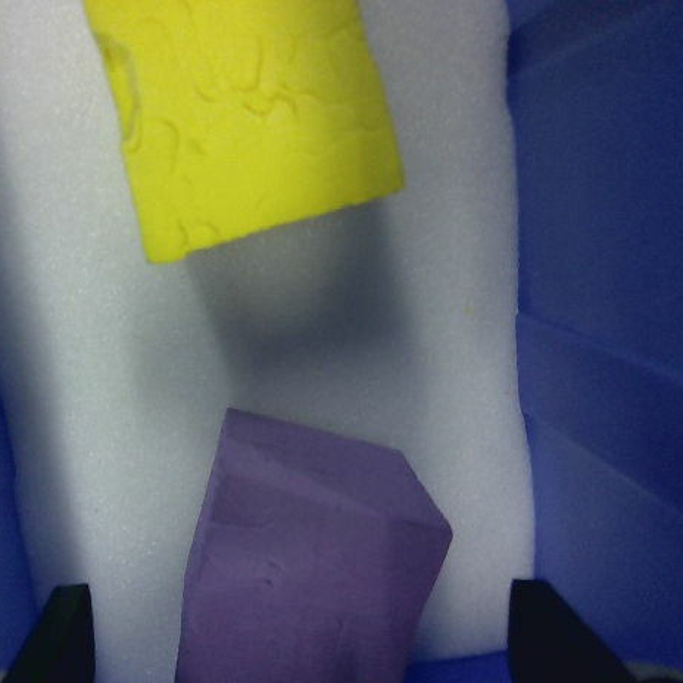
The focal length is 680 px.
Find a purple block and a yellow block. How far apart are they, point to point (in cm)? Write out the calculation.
Purple block: pixel (314, 589), depth ≈ 17.2 cm
Yellow block: pixel (246, 118), depth ≈ 14.5 cm
Difference across the image ≈ 11.1 cm
Depth difference = 17.2 - 14.5 = 2.7 cm
Straight-line distance = sqrt(difference across the image^2 + depth difference^2) = sqrt(11.1^2 + 2.7^2) = 11.4 cm
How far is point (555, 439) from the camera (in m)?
0.20
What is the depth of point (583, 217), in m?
0.17
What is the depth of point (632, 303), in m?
0.15
